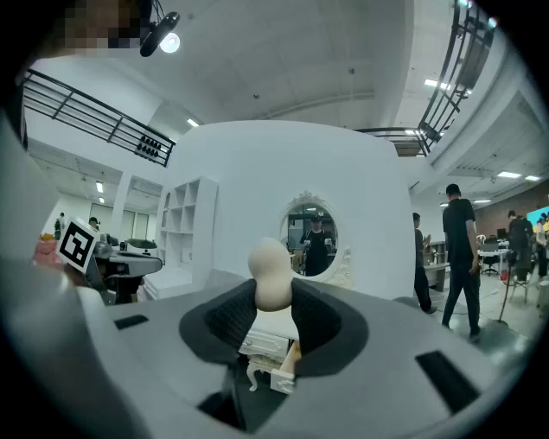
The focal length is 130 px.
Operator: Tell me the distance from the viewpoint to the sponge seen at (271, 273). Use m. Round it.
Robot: 0.10
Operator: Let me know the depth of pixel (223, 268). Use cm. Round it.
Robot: 130
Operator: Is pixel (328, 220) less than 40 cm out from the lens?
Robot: no
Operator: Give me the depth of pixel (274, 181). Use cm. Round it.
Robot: 118
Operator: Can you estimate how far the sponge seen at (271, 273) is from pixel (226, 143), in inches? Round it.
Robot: 78
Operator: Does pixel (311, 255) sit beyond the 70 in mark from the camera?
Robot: no
